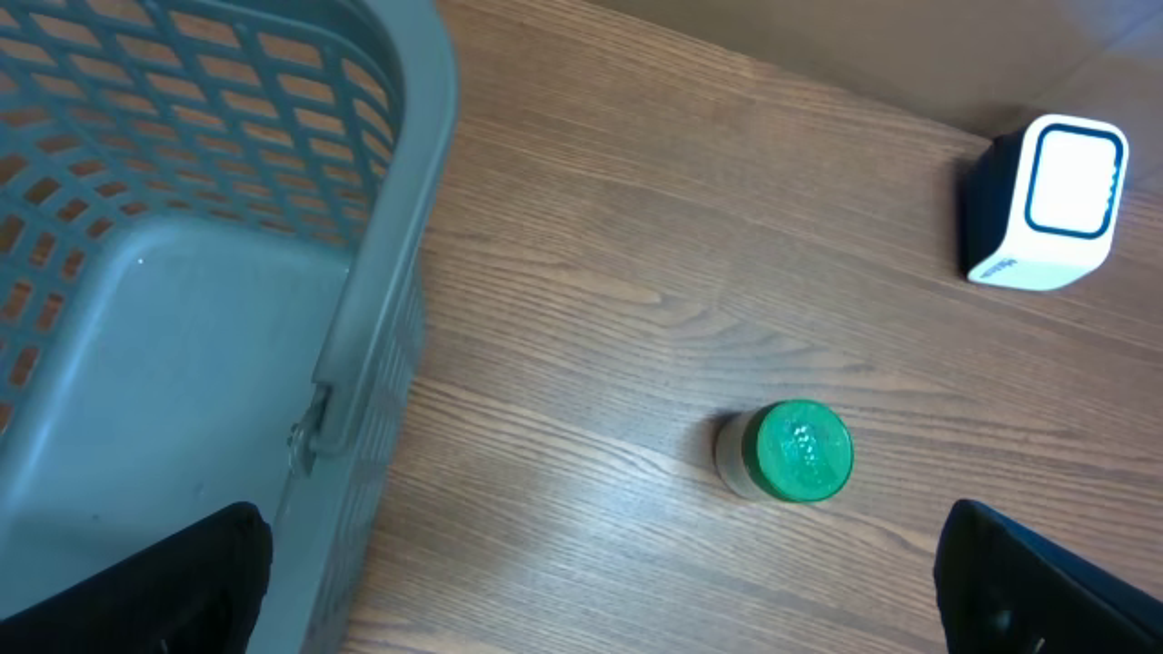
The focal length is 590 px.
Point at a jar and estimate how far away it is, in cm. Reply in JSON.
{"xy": [785, 451], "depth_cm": 37.3}
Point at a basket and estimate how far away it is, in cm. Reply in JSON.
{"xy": [228, 128], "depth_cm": 30.5}
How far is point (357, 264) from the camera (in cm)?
17.5
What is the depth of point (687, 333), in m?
0.476
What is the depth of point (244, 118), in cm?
29.1
